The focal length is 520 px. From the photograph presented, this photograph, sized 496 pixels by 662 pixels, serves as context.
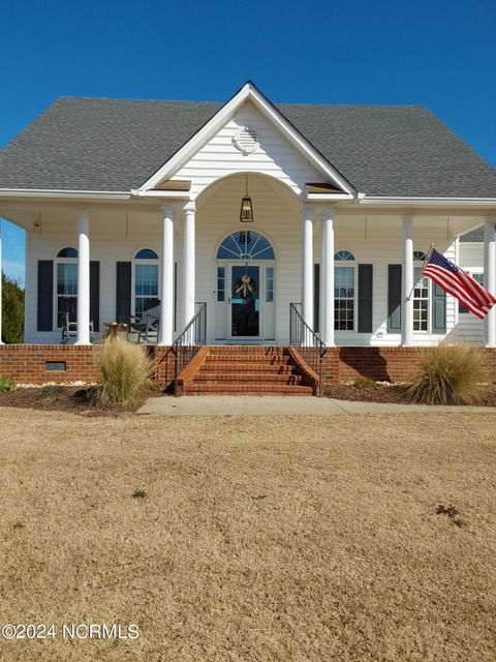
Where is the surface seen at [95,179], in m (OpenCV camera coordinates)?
(-3.55, -3.53, 12.23)

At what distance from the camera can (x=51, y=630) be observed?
8.61 ft

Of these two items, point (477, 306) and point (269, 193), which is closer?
point (477, 306)

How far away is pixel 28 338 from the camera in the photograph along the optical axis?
47.7ft

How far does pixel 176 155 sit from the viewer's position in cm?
1144

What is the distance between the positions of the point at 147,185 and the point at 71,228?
4.24 metres

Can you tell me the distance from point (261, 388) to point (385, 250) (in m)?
7.10

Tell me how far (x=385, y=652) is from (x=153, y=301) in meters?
12.9

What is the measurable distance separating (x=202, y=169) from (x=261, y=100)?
1937 millimetres

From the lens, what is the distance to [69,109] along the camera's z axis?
54.7 ft

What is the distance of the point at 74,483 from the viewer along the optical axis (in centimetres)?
477

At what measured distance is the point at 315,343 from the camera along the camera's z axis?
38.1ft

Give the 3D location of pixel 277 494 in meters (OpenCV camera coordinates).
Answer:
(0.25, 1.41, 4.50)

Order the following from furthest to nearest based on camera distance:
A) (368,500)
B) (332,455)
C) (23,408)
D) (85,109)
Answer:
(85,109), (23,408), (332,455), (368,500)

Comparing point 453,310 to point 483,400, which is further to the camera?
point 453,310

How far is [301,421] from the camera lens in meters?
7.61

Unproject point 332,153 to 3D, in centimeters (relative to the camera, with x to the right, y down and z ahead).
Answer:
(233, -490, 1449)

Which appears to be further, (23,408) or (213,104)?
(213,104)

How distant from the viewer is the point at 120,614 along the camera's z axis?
274 centimetres

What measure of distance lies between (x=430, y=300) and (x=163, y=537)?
13.2 metres

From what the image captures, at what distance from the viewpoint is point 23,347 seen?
37.5 feet

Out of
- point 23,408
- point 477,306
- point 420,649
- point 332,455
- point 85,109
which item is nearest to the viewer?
point 420,649

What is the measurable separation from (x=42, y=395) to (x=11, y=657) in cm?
755
